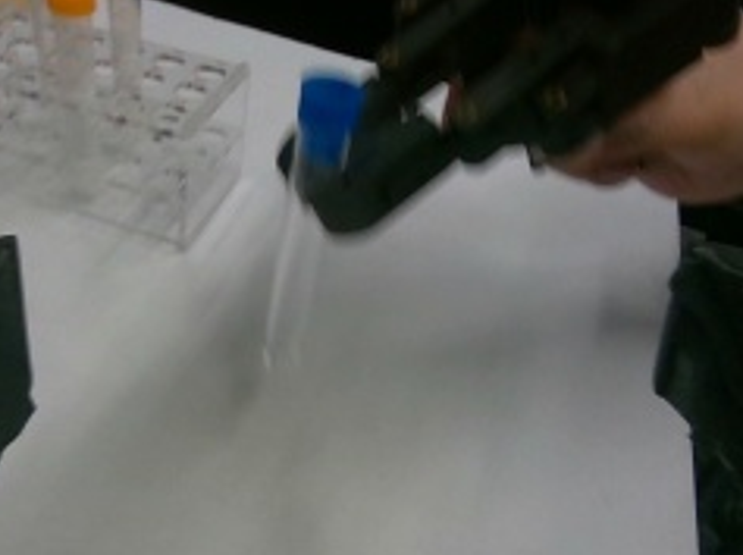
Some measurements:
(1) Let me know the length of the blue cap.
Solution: 0.025 m
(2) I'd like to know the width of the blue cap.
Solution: 0.015 m
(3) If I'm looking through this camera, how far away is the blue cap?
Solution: 0.177 m
